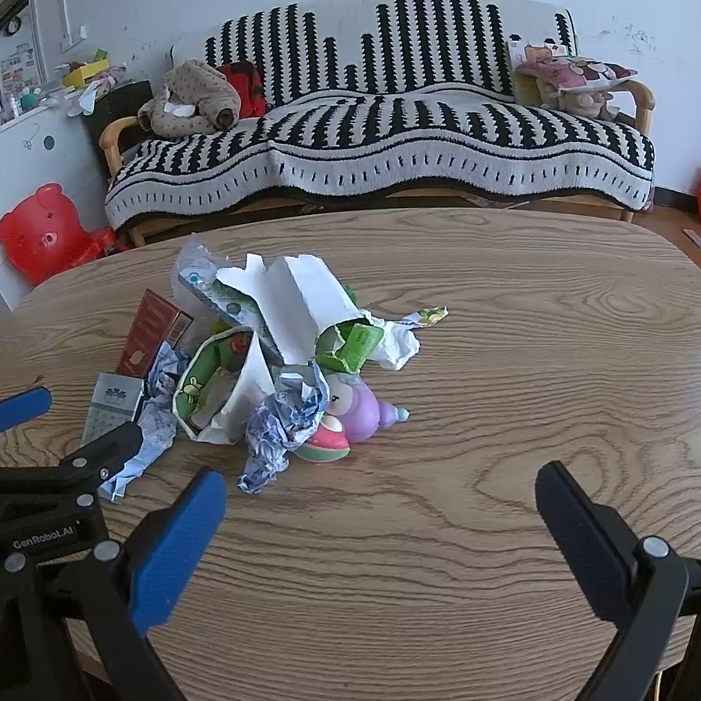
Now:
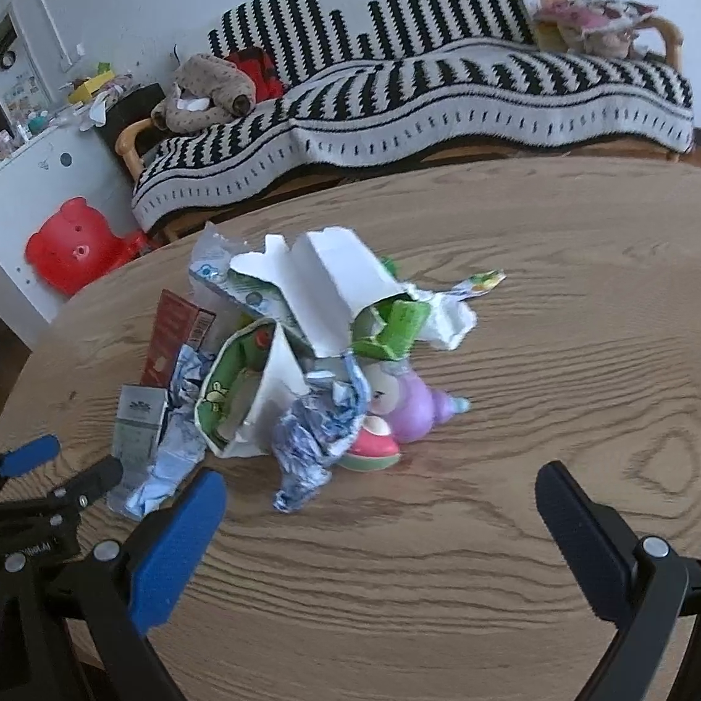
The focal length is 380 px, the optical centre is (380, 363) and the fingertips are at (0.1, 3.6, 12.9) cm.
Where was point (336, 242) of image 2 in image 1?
[309, 268]
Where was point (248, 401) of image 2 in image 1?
[223, 395]
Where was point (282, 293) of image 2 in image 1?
[258, 307]
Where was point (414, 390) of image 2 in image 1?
[364, 398]
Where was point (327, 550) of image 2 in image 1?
[280, 530]
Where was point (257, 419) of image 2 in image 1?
[232, 410]
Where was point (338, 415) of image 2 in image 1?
[304, 409]
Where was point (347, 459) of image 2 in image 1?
[305, 449]
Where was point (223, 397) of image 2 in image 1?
[198, 391]
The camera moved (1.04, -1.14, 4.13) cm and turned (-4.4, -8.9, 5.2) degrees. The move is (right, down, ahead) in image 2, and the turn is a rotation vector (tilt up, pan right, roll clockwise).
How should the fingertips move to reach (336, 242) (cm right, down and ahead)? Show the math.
Match in image 1: (309, 268)
Lens distortion: too large to triangulate
Depth by eye: about 24.3 cm
Right of the camera: about -2.9 cm
Down from the camera: about -8.1 cm
Offset = (right, down, depth) - fingertips = (-2.9, -8.1, 24.3) - (0.1, 3.6, 12.9) = (-3.0, -11.7, 11.4) cm
Between the fingers? no
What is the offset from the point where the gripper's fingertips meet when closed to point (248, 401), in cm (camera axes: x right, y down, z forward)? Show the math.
Match in image 1: (223, 395)
Lens distortion: too large to triangulate
Depth by eye: about 20.4 cm
Right of the camera: about -7.4 cm
Down from the camera: about 2.1 cm
Offset = (right, down, depth) - fingertips = (-7.4, 2.1, 20.4) - (0.1, 3.6, 12.9) = (-7.5, -1.5, 7.5) cm
Between the fingers? no
